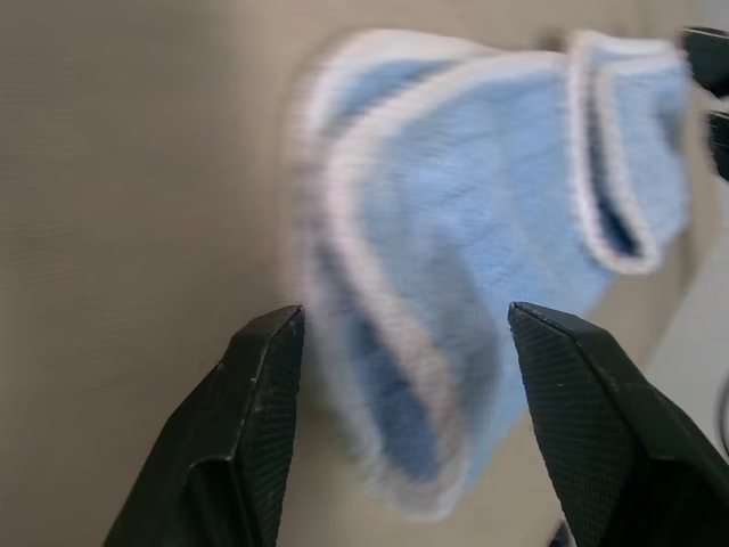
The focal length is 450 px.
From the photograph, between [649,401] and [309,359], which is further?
[309,359]

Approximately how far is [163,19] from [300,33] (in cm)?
3.1

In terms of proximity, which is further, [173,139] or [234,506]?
[173,139]

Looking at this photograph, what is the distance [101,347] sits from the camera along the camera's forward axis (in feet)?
0.253

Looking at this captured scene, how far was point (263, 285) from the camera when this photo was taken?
0.096 metres

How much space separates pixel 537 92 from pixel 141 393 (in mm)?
144

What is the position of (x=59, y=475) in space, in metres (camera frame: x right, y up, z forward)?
(-0.051, -0.033, 0.074)

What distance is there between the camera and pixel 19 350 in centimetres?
7.0

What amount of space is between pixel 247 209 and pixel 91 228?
30mm

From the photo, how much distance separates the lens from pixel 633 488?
0.060m

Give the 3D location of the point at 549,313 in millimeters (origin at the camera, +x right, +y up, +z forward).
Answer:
(37, -8, 91)

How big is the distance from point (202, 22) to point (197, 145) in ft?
0.087

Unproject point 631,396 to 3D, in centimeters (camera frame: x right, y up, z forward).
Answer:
(3.8, -1.7, 6.4)

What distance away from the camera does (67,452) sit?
0.074m

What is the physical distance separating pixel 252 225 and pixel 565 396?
69mm

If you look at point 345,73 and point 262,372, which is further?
point 345,73

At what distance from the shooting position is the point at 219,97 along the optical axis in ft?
0.308

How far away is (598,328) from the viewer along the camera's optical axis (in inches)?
3.16

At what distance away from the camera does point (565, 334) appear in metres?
0.079

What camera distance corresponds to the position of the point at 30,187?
71 mm

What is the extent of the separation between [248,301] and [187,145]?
0.110 ft
